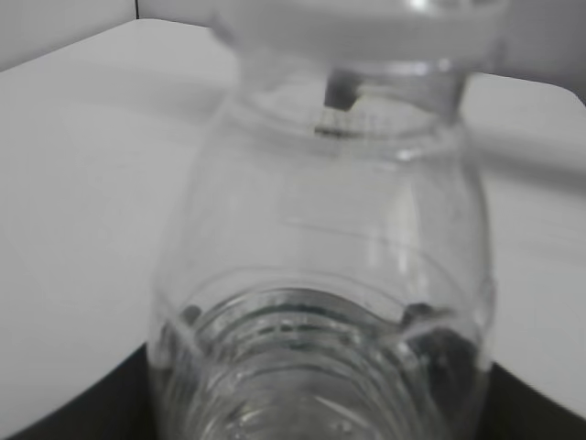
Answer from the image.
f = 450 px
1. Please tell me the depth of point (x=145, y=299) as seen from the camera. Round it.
0.22 metres.
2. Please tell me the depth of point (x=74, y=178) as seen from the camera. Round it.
0.28 metres.
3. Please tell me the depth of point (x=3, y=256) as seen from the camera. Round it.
0.22 metres.
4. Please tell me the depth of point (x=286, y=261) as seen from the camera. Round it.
0.23 metres.
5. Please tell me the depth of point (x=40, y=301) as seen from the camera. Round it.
0.20 metres.
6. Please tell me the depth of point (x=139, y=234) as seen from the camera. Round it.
0.25 metres.
